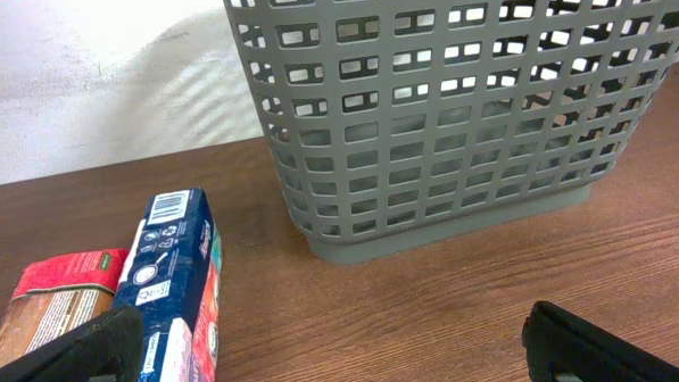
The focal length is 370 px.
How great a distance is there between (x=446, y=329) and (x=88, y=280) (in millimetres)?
299

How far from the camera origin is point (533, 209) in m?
0.38

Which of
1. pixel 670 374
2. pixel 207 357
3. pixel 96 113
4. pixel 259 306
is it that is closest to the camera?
pixel 670 374

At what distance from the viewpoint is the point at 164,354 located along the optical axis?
0.20 m

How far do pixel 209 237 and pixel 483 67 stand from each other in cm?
25.7

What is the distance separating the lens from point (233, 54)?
21.43 inches

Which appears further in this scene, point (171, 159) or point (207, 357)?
point (171, 159)

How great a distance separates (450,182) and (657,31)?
18.5 cm

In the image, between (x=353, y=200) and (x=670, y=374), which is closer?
(x=670, y=374)

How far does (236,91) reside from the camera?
1.879 ft

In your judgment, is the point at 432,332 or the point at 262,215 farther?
the point at 262,215

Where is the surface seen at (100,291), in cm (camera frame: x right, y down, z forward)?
(-19.8, 8.4, 30.7)

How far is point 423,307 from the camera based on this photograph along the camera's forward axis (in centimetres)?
30.3

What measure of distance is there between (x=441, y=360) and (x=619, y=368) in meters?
0.22

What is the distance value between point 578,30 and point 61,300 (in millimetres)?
433

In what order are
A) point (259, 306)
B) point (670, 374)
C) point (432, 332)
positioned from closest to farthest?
point (670, 374), point (432, 332), point (259, 306)

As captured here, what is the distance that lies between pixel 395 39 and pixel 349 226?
15.4 cm

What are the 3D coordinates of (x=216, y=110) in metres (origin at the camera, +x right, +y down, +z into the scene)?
(-0.192, -0.125, 0.581)

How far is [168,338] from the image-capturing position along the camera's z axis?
0.679ft

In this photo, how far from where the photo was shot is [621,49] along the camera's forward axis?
0.27 meters

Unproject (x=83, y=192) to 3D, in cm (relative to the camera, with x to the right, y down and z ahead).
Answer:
(-35.3, 0.2, 51.1)

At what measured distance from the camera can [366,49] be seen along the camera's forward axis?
0.22m

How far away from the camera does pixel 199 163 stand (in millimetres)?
555
